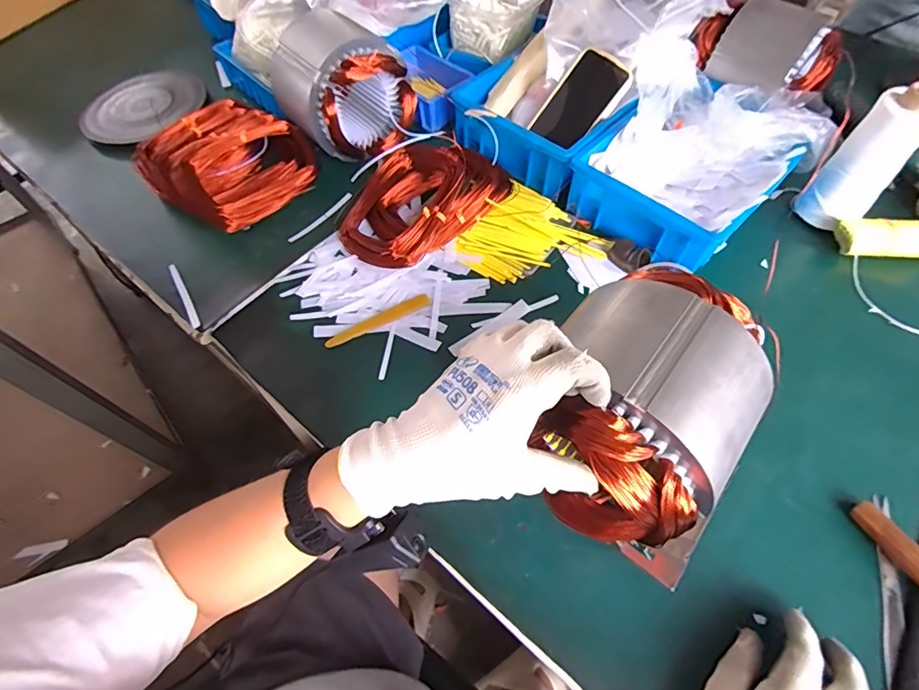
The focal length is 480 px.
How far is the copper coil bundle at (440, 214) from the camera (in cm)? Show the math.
Edges: (346, 251), (486, 157)
Actual size ≈ 21.7 cm
Size in pixels = √((486 − 346)² + (251 − 157)²) = 169 px
Distance = focal length × actual size ÷ size in pixels = 480 × 21.7 ÷ 169 = 61.6 cm
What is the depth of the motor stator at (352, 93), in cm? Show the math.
Edges: (284, 31), (401, 139)
Actual size ≈ 21.4 cm
Size in pixels = √((401 − 284)² + (139 − 31)²) = 159 px
Distance = focal length × actual size ÷ size in pixels = 480 × 21.4 ÷ 159 = 64.6 cm
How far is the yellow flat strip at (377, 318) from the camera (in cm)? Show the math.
Edges: (324, 346), (429, 297)
Actual size ≈ 13.5 cm
Size in pixels = √((429 − 324)² + (346 − 297)²) = 116 px
Distance = focal length × actual size ÷ size in pixels = 480 × 13.5 ÷ 116 = 55.9 cm
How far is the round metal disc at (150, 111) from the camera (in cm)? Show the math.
Edges: (88, 139), (195, 75)
Actual size ≈ 20.8 cm
Size in pixels = √((195 − 88)² + (139 − 75)²) = 125 px
Distance = focal length × actual size ÷ size in pixels = 480 × 20.8 ÷ 125 = 79.9 cm
